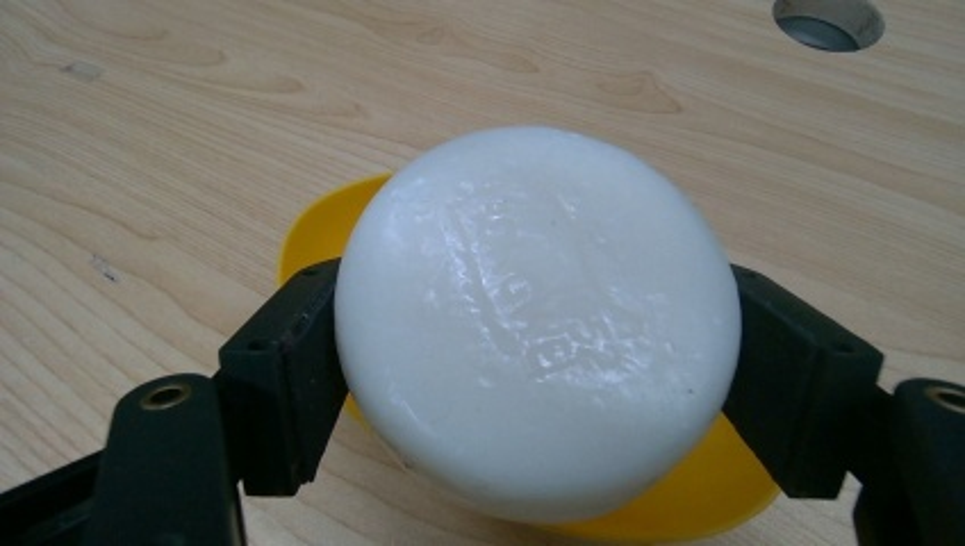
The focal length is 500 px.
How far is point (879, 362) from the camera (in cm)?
6.7
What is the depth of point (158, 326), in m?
0.18
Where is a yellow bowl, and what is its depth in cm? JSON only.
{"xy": [715, 490], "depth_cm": 9.0}
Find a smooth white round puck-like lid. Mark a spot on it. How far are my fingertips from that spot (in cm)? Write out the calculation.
Where the fingertips would meet: pixel (520, 301), depth ≈ 11.2 cm
Smooth white round puck-like lid: pixel (538, 312), depth ≈ 7.2 cm
Ahead = object depth − fingertip depth = 7.2 − 11.2 = -4.0 cm
Right of the fingertips ≈ -0.1 cm
Down from the fingertips ≈ -0.1 cm
Total distance = √(ahead² + right² + down²) = √((-4.0)² + (-0.1)² + (-0.1)²) = 4.0 cm
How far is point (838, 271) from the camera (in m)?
0.18
